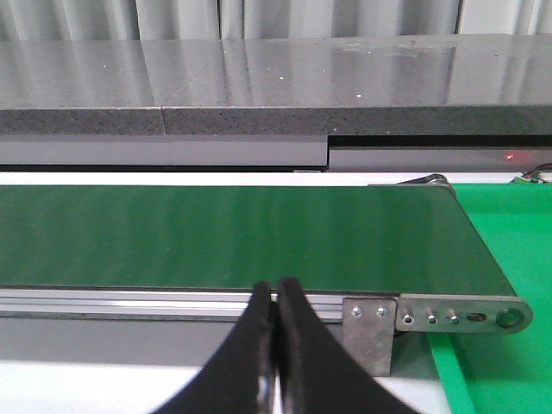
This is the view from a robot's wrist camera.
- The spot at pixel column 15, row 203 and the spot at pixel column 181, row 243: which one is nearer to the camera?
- the spot at pixel column 181, row 243
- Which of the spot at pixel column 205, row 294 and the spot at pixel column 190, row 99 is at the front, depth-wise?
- the spot at pixel column 205, row 294
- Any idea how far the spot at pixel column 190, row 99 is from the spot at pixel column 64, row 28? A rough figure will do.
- 783 mm
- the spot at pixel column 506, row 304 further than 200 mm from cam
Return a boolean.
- true
